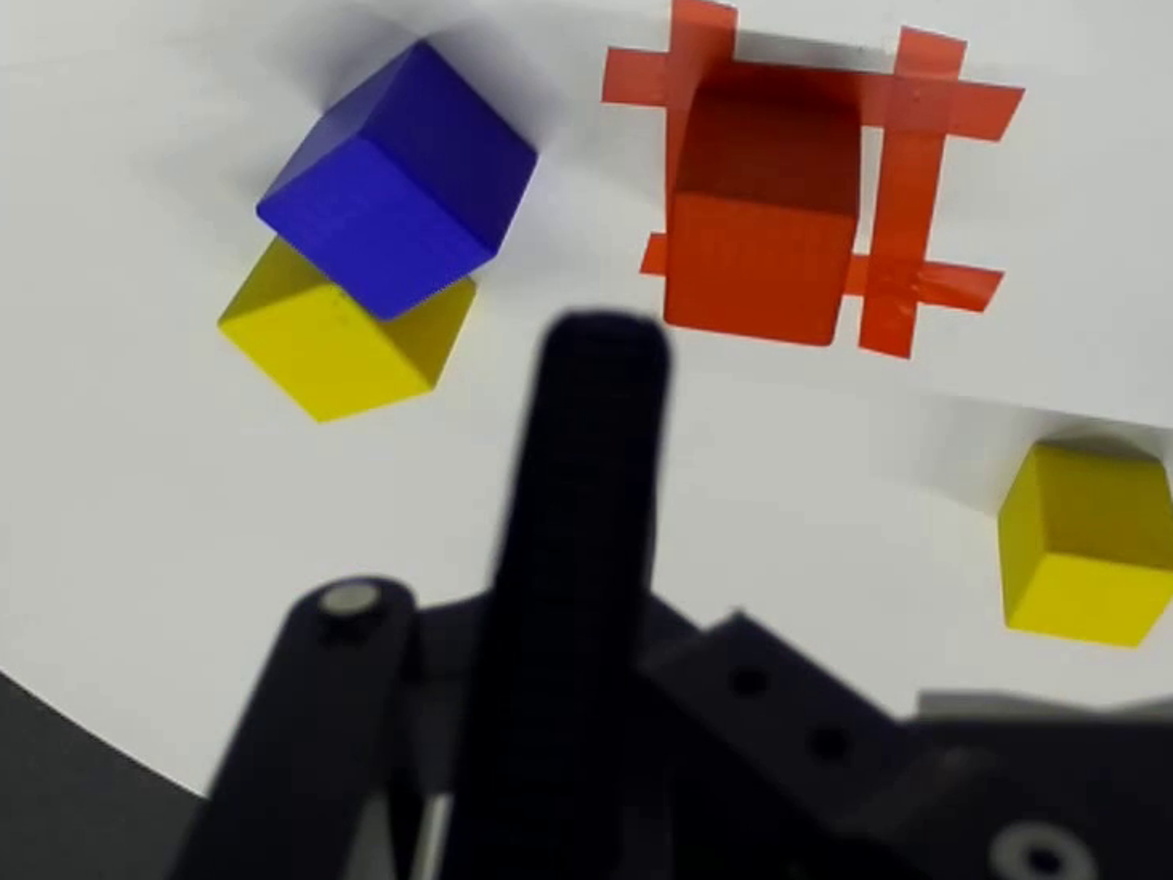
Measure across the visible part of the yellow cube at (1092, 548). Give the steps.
Real span ≈ 7.1 cm
Endpoints: (1092, 443), (1092, 641)
Span in pixels = 641 - 443 = 198 px
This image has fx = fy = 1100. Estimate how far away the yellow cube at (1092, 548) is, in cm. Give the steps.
Distance = focal length · real span / span in pixels = 1100 · 7.1 / 198 = 39.4 cm
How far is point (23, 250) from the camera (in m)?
0.40
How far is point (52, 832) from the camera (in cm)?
193.0
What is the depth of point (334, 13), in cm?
31.6
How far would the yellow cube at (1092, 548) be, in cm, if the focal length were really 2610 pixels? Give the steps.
Distance = focal length · real span / span in pixels = 2610 · 7.1 / 198 = 93.6 cm
